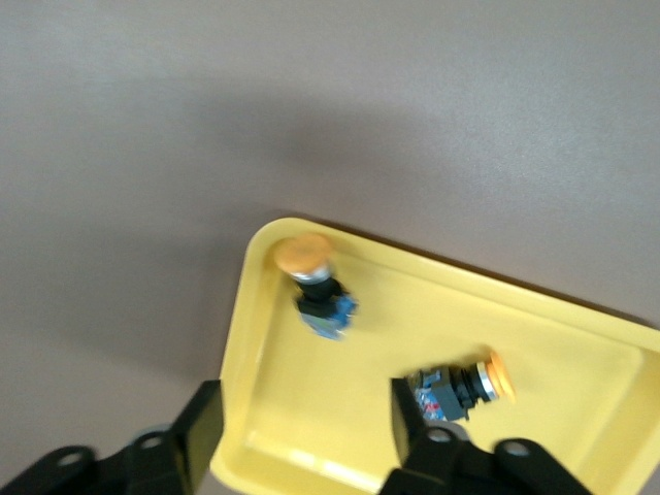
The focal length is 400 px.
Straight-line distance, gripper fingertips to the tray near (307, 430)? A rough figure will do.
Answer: 23 cm
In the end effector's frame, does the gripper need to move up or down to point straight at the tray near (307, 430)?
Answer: down
